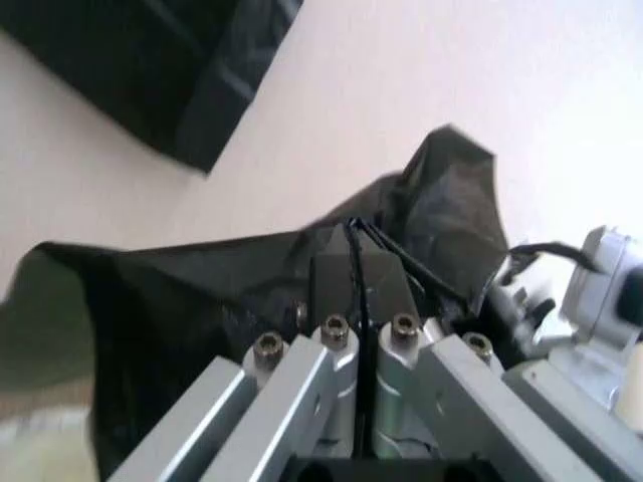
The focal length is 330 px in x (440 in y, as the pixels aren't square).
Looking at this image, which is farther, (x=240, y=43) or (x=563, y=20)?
(x=563, y=20)

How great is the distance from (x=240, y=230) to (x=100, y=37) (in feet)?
1.13

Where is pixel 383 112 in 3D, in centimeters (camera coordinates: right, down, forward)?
(12.3, -19.1, 64.6)

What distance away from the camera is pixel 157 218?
0.56m

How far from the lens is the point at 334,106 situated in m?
0.59

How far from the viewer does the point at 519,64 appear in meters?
0.60

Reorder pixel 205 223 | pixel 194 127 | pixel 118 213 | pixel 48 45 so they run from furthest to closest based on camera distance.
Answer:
pixel 205 223
pixel 118 213
pixel 194 127
pixel 48 45

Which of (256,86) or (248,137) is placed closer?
(256,86)

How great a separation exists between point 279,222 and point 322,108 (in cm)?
20.3

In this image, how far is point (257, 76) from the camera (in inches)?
17.80

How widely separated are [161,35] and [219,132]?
0.12m

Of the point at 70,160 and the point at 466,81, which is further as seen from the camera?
the point at 466,81

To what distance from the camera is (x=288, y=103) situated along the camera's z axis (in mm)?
545

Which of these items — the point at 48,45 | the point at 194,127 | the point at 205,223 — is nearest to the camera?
the point at 48,45

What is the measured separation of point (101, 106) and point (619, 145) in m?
0.94

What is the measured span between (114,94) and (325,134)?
34.4 cm

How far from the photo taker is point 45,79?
384 millimetres

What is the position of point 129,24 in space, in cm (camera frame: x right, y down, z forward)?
(-21.2, -17.9, 35.4)

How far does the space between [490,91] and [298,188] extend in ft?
1.30

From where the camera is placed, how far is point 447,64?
635 millimetres

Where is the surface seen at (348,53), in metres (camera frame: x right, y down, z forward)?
(0.044, -0.234, 0.540)

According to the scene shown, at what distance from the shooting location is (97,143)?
17.66 inches

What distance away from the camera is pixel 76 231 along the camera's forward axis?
0.51 m
